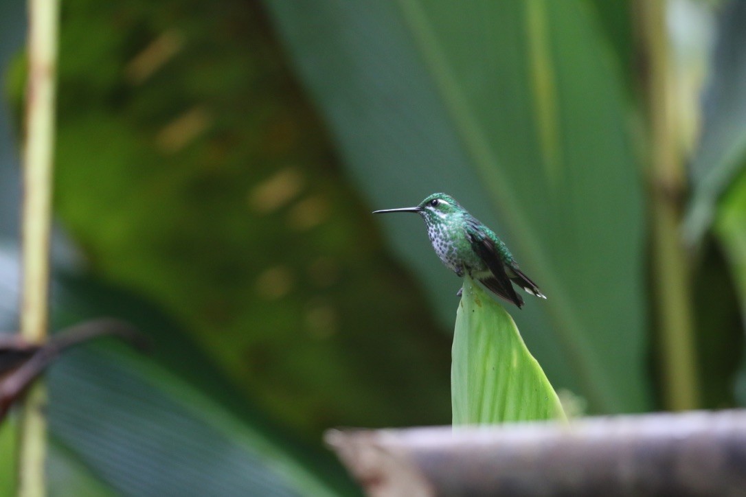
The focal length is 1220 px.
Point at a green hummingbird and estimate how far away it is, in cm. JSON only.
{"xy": [471, 248], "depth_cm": 47.1}
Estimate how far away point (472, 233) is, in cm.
47.7
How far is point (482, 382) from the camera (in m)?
0.46
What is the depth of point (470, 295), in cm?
45.9
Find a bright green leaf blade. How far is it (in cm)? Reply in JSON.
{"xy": [495, 367], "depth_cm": 45.9}
